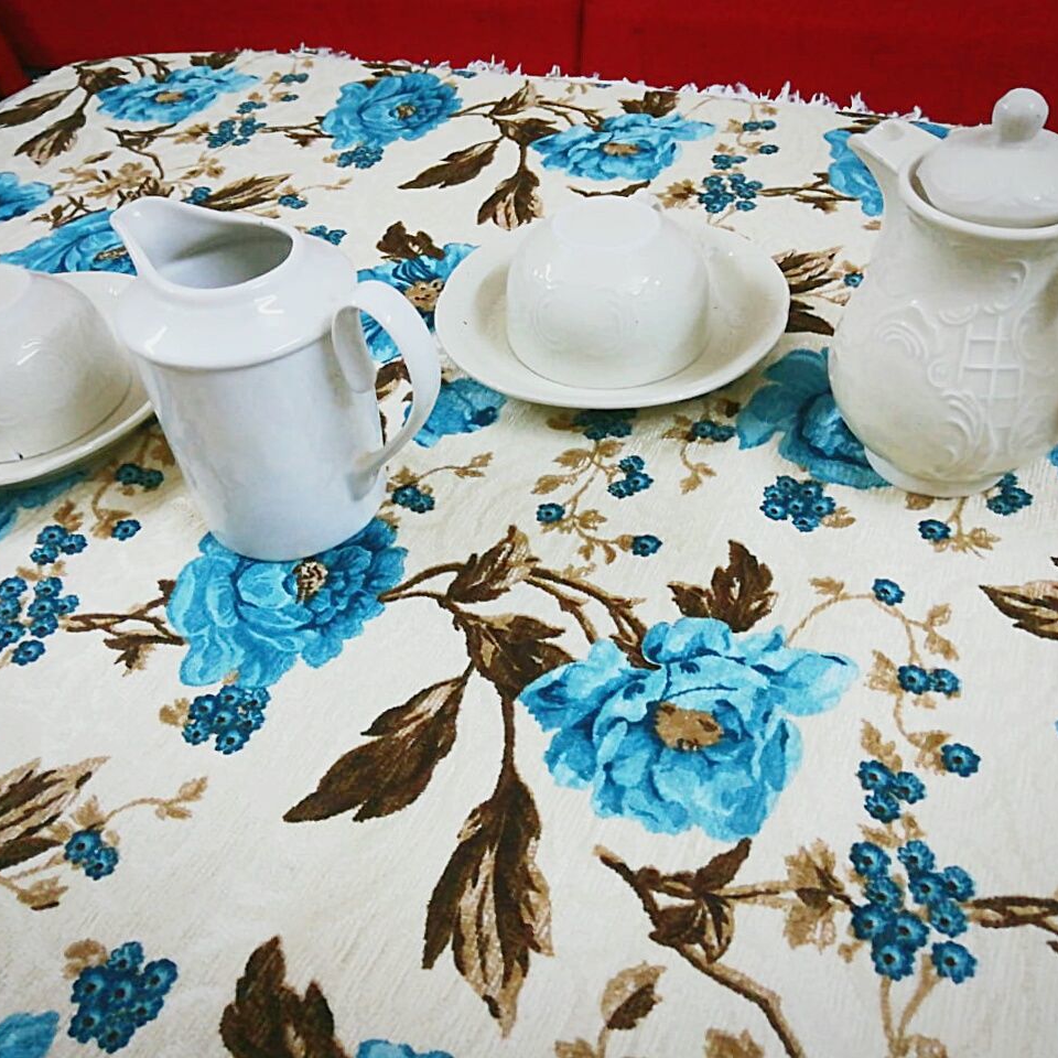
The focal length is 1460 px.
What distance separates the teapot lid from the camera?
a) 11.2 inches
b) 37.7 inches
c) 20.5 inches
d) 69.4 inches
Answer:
c)
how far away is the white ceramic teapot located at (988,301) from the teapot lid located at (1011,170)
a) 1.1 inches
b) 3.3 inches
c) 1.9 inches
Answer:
c)
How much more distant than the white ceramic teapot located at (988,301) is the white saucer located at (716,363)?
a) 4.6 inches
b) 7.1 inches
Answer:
a)
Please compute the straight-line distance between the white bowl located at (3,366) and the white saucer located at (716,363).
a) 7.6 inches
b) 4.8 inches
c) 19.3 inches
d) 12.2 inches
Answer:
d)
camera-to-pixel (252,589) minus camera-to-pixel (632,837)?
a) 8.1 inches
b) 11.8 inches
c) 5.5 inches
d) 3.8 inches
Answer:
d)
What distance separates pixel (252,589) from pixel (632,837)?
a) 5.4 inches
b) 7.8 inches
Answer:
b)
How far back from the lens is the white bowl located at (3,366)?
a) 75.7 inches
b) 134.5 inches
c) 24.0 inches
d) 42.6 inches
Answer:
c)
